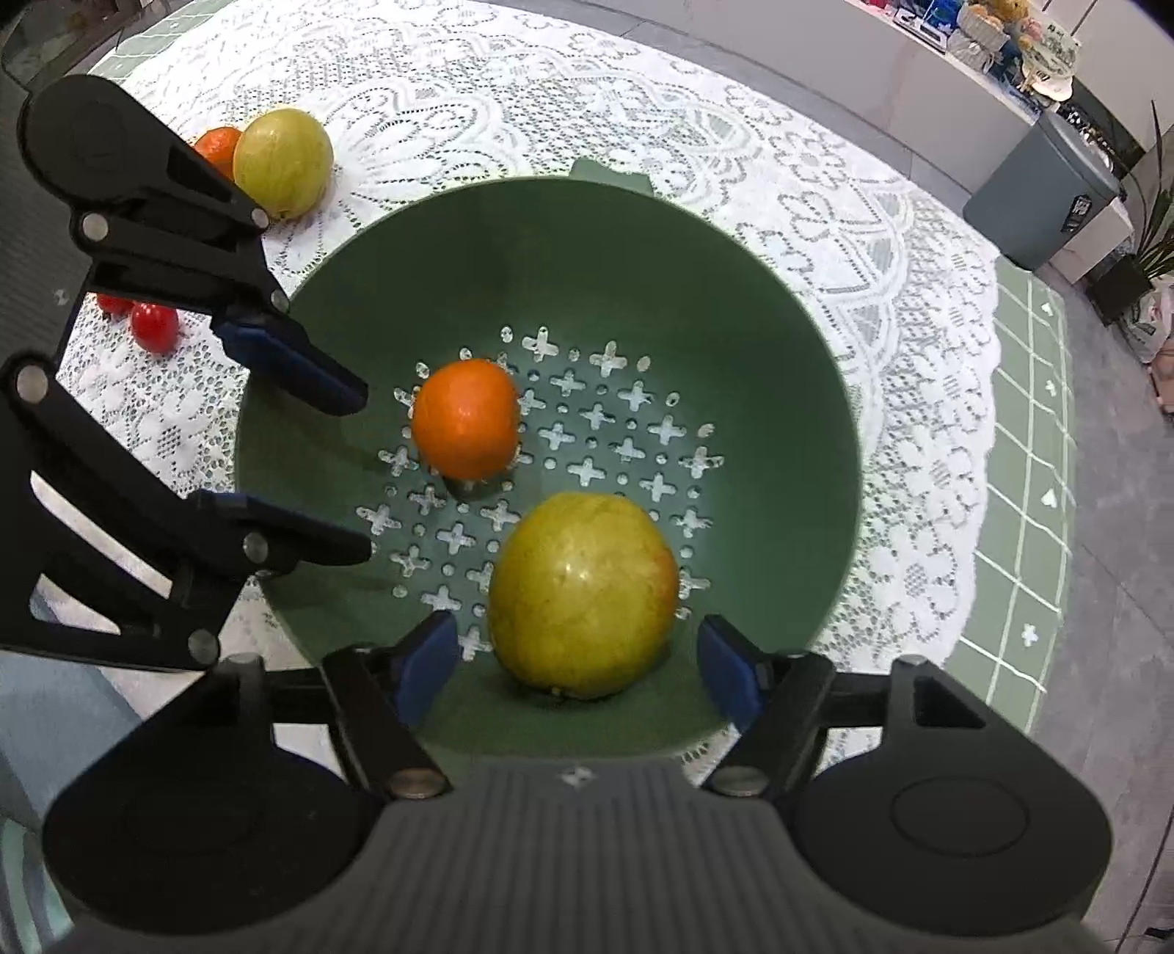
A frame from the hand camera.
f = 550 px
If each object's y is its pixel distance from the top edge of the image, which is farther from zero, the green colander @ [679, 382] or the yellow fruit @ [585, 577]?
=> The yellow fruit
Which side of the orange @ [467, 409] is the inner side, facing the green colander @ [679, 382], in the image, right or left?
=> Right
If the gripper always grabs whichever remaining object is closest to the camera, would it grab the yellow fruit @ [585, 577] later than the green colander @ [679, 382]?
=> No
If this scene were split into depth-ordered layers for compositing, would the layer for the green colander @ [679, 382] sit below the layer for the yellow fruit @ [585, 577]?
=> Yes
